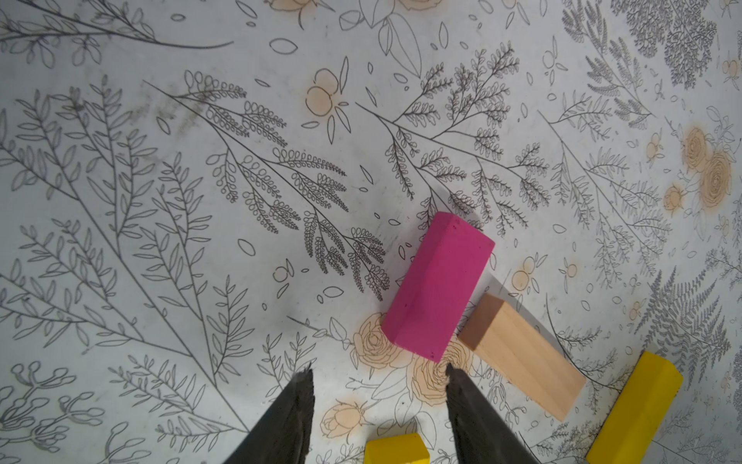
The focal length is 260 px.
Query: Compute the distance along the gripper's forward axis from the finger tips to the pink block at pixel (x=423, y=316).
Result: 2.6 centimetres
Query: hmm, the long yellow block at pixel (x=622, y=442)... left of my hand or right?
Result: Right
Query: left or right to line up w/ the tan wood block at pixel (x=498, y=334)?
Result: Right
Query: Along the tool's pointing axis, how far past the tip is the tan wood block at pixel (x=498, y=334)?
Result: 3.4 centimetres
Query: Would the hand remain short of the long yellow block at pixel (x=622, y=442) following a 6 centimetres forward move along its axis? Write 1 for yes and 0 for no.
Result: 0
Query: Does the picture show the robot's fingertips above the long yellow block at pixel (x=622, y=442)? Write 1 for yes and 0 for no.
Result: 1
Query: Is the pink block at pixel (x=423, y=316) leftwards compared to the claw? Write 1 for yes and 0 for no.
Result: 0
